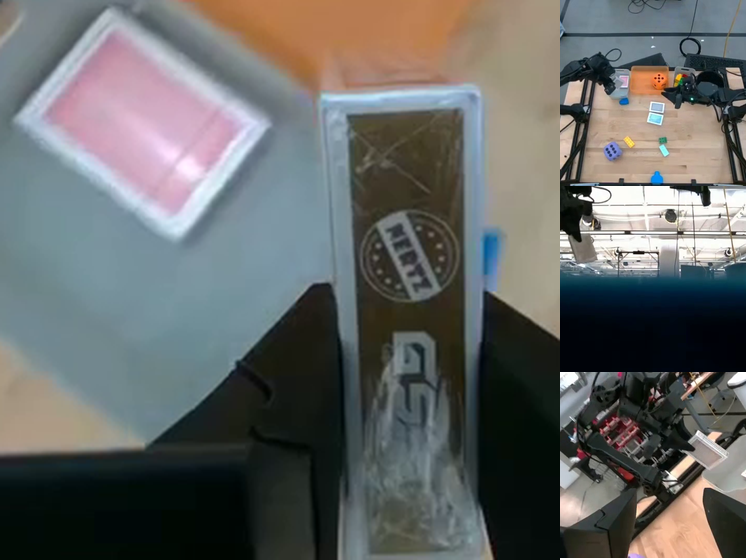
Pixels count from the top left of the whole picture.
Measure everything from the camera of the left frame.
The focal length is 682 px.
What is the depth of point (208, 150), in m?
0.29
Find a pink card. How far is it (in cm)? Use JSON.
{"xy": [145, 120], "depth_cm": 29.3}
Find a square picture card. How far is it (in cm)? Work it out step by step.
Pixel: (405, 204)
Opposite edges: (339, 324), (481, 322)
Size in pixels = √((481 − 339)² + (324 − 322)²) = 142 px
Real size ≈ 1.7 cm
Depth = focal length × real size / size in pixels = 682 × 1.7 / 142 = 8.2 cm
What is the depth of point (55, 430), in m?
0.30
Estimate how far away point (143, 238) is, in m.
0.30
